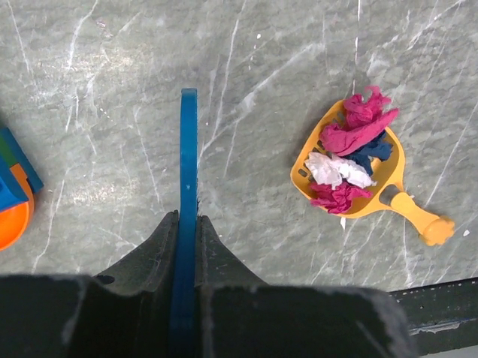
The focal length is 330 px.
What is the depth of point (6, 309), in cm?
3.4
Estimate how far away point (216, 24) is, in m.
0.297
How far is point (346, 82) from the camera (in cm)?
33.1
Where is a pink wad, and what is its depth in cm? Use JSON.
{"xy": [369, 120], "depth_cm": 28.7}
